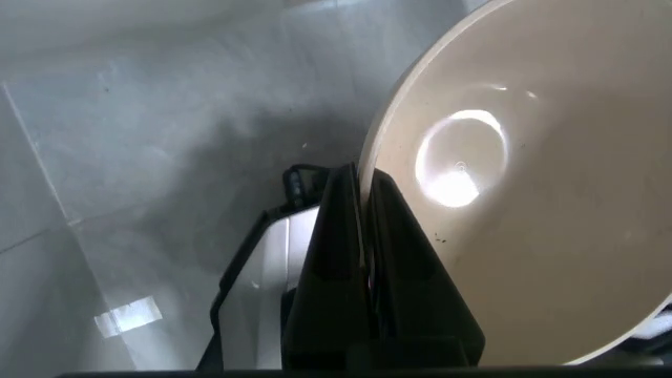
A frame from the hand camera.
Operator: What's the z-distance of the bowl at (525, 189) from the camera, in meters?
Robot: 0.177
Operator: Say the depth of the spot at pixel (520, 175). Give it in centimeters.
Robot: 17.7
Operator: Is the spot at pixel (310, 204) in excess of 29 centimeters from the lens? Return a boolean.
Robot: True
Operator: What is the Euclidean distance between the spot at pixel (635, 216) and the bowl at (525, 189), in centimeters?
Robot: 4.6
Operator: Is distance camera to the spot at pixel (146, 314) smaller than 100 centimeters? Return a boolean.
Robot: True
